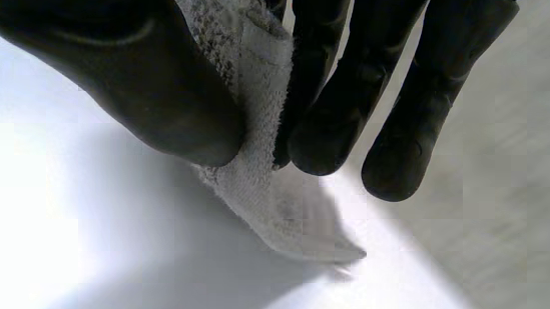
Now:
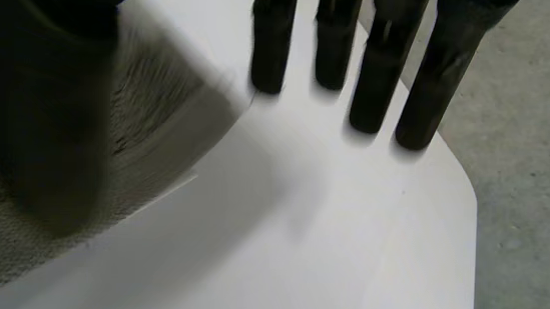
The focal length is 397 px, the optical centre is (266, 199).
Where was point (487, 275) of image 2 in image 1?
out of view
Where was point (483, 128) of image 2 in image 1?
out of view
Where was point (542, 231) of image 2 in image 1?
out of view
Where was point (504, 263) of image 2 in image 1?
out of view
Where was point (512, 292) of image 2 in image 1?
out of view
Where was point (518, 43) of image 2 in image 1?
out of view
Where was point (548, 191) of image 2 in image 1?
out of view
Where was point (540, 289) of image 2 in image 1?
out of view
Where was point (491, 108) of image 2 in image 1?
out of view
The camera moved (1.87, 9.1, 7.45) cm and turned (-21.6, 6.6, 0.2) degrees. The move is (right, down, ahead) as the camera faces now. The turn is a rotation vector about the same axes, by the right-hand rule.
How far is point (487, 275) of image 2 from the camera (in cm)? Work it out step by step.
In image 1: out of view, so can't triangulate
Depth ≈ 61.0 cm
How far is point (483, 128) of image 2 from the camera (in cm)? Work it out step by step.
In image 1: out of view, so can't triangulate
Depth ≈ 51.1 cm
